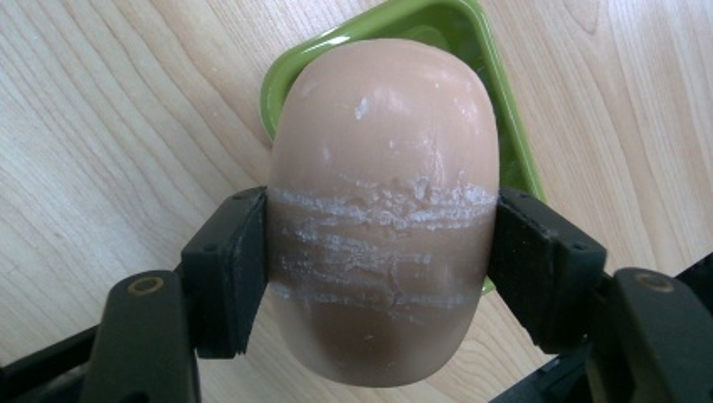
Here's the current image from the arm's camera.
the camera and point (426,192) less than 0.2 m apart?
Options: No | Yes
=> Yes
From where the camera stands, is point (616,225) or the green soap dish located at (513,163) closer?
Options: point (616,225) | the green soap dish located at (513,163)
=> the green soap dish located at (513,163)
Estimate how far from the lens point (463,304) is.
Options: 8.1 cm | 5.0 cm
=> 8.1 cm
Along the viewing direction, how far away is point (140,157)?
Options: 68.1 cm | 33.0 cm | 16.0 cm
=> 16.0 cm
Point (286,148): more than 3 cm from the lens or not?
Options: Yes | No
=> Yes
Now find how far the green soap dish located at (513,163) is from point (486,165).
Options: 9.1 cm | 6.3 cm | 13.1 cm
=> 9.1 cm
